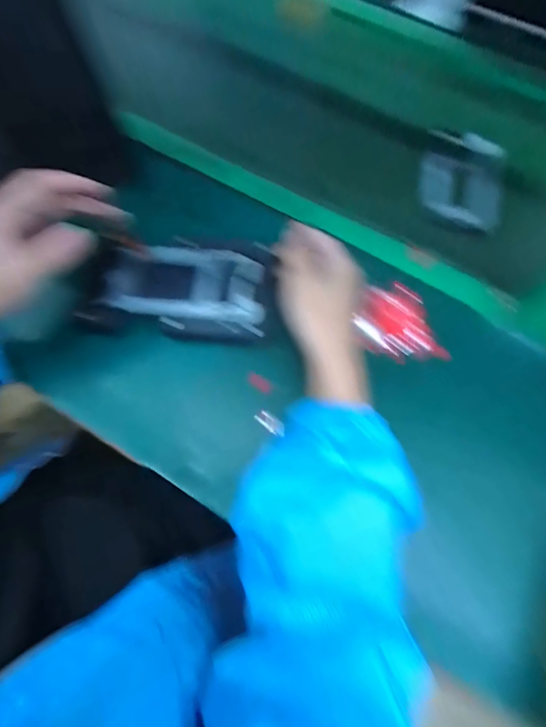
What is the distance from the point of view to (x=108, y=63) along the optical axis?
0.635 meters

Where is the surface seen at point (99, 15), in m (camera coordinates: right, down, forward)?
(-0.298, -0.599, 0.596)

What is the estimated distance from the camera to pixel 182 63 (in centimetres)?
66.9

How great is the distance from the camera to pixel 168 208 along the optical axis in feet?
1.353

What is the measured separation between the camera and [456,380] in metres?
0.402

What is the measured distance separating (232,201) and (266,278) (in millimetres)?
126

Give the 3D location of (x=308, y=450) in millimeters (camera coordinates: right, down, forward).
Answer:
(26, 64, 268)

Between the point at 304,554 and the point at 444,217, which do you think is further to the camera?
the point at 444,217

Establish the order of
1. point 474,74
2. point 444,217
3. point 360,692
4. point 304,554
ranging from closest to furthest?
1. point 360,692
2. point 304,554
3. point 444,217
4. point 474,74

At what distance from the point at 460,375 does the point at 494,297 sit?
3.70 inches

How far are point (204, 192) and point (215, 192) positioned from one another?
13mm

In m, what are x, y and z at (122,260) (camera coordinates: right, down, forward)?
(-0.156, -0.108, 0.372)

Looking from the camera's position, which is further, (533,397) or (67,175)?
(533,397)

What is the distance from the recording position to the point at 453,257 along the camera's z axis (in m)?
0.394

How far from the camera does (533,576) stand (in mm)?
336

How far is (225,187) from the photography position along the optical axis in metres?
0.420

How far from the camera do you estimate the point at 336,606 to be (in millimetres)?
232

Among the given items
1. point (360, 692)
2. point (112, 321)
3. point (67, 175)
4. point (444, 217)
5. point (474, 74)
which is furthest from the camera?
point (474, 74)

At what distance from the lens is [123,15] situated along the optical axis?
0.604 metres

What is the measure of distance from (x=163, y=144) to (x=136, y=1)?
1.213 feet

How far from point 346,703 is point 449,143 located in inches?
22.50

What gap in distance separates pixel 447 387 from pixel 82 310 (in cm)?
39.9
